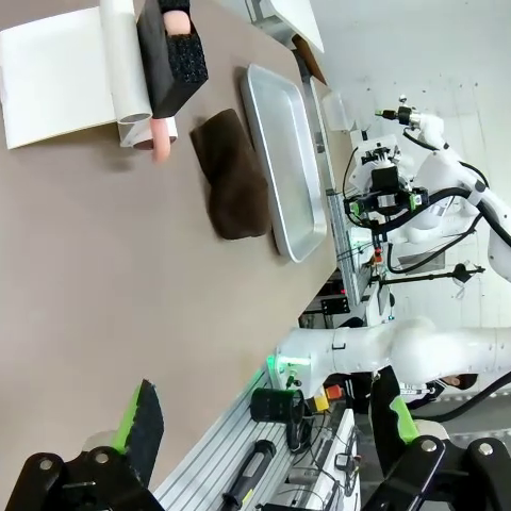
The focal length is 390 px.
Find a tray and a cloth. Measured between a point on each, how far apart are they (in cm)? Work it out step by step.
Tray: pixel (282, 160), depth ≈ 73.6 cm
Cloth: pixel (229, 176), depth ≈ 46.9 cm
Difference in the image plane ≈ 13.7 cm
Depth difference = 73.6 - 46.9 = 26.7 cm
Distance = sqrt(difference in the image plane^2 + depth difference^2) = sqrt(13.7^2 + 26.7^2) = 30.0 cm
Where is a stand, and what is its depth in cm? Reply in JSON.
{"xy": [54, 75], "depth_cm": 24.3}
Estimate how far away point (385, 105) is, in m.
3.187
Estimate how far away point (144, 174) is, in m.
0.381
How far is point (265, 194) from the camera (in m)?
0.492
